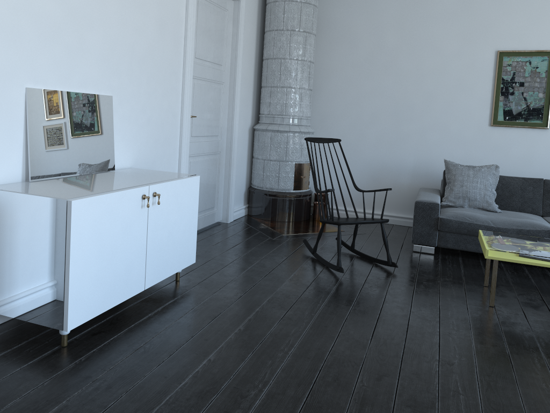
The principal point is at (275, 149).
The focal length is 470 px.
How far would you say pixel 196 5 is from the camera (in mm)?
4251

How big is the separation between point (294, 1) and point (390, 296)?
3.35 m

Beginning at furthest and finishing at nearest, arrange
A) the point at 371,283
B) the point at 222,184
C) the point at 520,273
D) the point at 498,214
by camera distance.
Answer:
the point at 222,184
the point at 498,214
the point at 520,273
the point at 371,283

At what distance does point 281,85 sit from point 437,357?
347cm

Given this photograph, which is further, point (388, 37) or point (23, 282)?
point (388, 37)

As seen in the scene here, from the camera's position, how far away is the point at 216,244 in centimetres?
424

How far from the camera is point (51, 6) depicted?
8.66 feet

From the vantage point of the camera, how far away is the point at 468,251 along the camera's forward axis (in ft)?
14.9

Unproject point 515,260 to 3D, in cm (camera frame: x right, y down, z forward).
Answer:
(153, 70, 301)

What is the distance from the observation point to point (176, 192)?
2.99m

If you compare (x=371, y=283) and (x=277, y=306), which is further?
(x=371, y=283)

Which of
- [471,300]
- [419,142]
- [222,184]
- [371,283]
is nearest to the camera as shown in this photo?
[471,300]

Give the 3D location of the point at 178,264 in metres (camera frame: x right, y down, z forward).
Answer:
(-0.63, 0.74, 3.09)

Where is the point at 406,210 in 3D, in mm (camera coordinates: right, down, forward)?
(1529, 703, 5507)

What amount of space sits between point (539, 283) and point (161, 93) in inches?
131

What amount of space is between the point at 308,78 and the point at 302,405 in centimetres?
392

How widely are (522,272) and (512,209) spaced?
3.08ft

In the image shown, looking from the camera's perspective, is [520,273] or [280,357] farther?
[520,273]

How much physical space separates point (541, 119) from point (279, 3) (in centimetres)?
308

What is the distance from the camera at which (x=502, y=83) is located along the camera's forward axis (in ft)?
16.8

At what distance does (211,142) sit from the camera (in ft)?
15.5

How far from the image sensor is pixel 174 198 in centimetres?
297

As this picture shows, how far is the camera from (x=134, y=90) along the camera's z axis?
11.2ft
